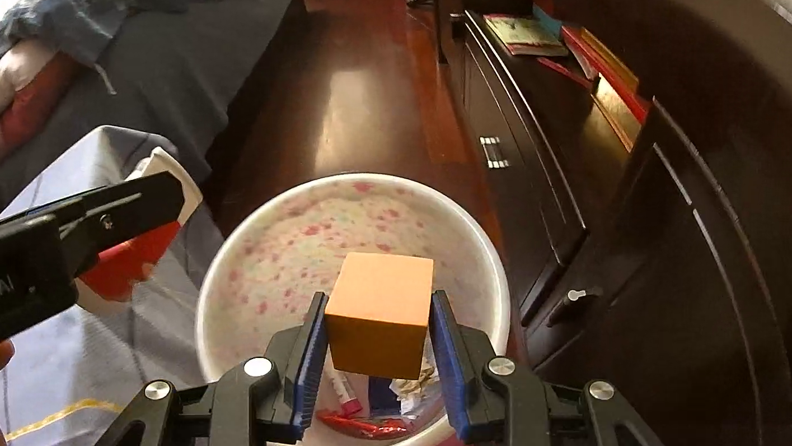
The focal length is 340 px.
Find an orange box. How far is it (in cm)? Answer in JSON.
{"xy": [378, 307], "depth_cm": 11.0}
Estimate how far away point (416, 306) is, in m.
0.111
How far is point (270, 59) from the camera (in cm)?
136.7
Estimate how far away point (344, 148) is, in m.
0.986
